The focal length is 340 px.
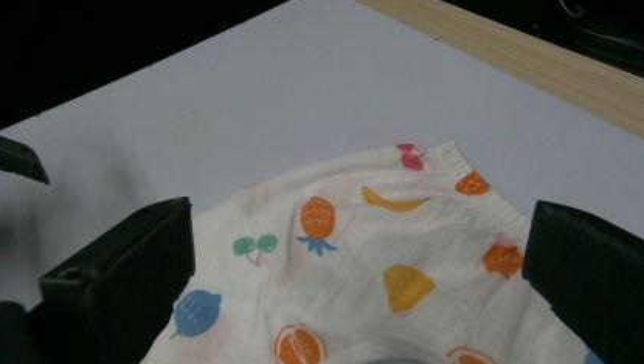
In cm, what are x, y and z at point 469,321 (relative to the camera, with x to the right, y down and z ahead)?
(7.3, 6.9, 16.6)

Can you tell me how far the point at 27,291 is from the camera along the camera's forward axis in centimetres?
23.1

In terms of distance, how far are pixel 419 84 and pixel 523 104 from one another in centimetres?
8.6

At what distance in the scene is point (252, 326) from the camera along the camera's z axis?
190mm

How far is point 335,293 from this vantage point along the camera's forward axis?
7.61 inches

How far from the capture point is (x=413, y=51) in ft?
1.101

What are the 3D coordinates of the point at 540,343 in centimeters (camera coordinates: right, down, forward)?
(10.4, 7.7, 15.9)

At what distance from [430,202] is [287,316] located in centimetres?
11.3

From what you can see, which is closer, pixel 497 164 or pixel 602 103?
pixel 497 164

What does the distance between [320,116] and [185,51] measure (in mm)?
215

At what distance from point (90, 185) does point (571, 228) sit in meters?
0.329

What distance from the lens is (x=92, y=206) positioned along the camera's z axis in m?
0.271

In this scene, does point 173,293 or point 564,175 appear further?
point 564,175

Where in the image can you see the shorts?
[368, 260]

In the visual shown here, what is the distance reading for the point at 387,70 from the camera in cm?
32.4

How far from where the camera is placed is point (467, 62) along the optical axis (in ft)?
1.027

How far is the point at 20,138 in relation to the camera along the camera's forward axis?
341 mm

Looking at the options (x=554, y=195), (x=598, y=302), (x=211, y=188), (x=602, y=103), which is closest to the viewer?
(x=598, y=302)
